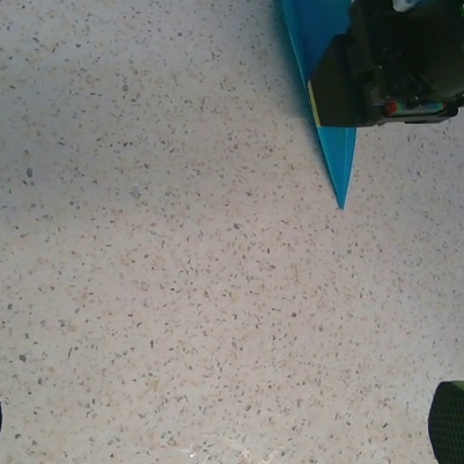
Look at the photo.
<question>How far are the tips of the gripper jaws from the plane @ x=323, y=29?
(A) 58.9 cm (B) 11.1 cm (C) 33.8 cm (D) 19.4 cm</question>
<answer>(C) 33.8 cm</answer>
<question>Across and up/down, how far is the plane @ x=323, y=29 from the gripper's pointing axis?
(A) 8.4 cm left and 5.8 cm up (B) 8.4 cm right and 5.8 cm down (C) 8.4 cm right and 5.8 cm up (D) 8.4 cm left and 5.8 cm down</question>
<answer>(C) 8.4 cm right and 5.8 cm up</answer>
